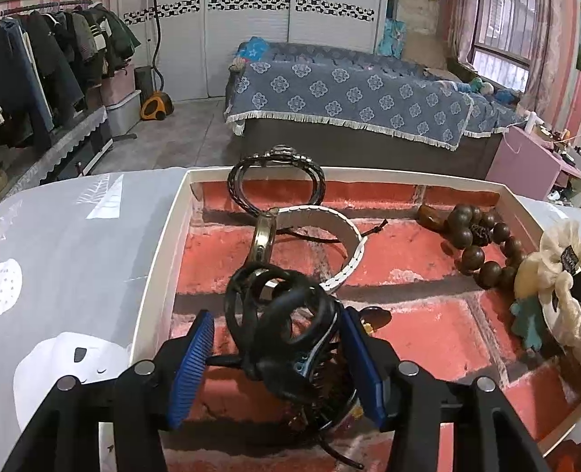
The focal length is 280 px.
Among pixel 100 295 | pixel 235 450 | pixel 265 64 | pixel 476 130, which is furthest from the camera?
pixel 476 130

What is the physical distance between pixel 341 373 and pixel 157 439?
8.6 centimetres

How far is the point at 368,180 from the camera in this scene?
0.232 m

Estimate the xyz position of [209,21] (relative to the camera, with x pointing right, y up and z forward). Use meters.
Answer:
(-0.837, 2.362, 2.298)

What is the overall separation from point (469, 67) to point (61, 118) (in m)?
3.829

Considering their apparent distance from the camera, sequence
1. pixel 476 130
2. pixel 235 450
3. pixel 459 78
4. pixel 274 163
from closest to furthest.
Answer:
pixel 235 450 → pixel 274 163 → pixel 476 130 → pixel 459 78

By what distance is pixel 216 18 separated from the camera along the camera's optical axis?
228.5 centimetres

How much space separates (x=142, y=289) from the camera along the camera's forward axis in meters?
0.156

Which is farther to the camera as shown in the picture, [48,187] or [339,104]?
[339,104]

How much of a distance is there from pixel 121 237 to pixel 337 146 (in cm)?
135.7

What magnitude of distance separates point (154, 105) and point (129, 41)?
92.1 cm

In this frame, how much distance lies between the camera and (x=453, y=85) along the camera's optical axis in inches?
74.88

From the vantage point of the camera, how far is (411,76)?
2.467 meters

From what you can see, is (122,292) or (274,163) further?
(274,163)

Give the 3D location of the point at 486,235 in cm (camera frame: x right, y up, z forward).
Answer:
(16.9, 0.2, 19.8)

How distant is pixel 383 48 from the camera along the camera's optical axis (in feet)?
8.653

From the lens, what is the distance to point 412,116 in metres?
1.292

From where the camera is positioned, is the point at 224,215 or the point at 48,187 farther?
the point at 48,187

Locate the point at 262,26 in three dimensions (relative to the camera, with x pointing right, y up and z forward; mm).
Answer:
(-268, 2313, 2428)

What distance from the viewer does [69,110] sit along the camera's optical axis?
1.173m

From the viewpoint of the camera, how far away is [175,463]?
89mm

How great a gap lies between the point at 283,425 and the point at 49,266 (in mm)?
205

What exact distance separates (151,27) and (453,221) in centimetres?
339.0
